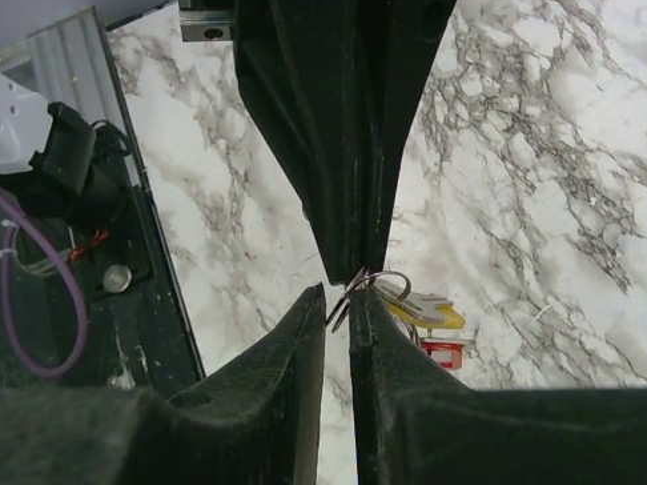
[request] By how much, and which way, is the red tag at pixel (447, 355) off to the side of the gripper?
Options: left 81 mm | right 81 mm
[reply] right 81 mm
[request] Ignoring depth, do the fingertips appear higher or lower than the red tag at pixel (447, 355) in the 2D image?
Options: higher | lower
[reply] higher
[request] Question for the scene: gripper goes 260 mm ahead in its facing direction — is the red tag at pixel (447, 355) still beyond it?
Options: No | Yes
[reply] No
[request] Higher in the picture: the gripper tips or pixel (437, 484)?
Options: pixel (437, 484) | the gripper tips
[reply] the gripper tips
